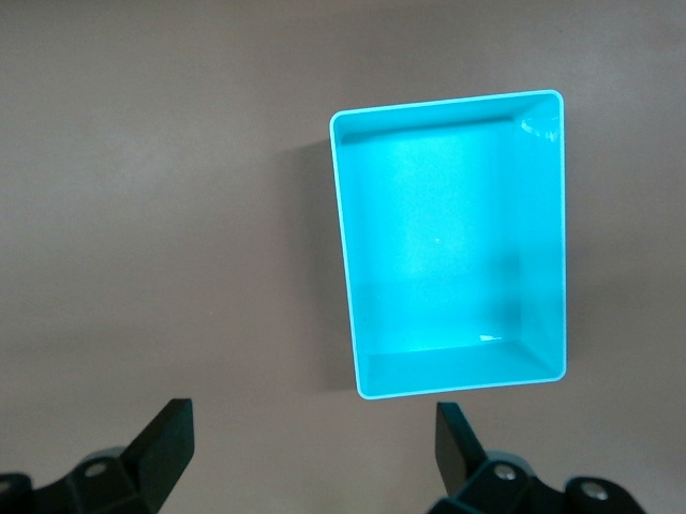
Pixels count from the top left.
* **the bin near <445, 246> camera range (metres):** 0.540
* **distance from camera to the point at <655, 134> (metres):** 0.512
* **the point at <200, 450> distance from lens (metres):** 0.586
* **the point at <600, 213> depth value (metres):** 0.529
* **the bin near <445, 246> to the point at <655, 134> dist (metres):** 0.294
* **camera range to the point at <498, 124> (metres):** 0.514
